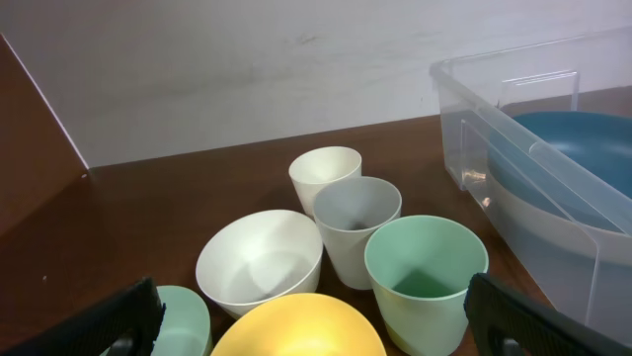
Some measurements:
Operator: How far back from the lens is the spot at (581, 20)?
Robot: 51cm from the camera.
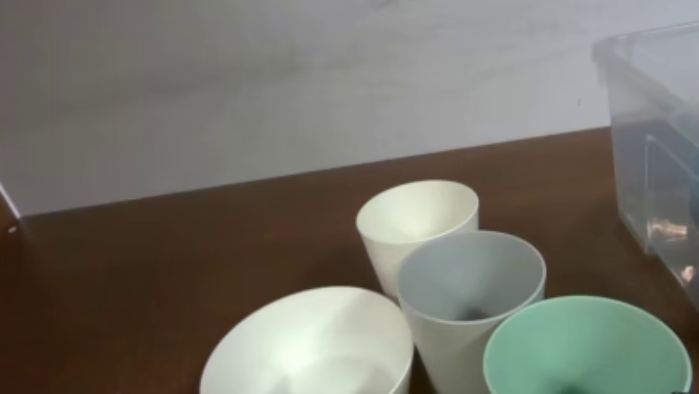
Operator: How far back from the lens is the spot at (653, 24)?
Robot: 53cm from the camera.
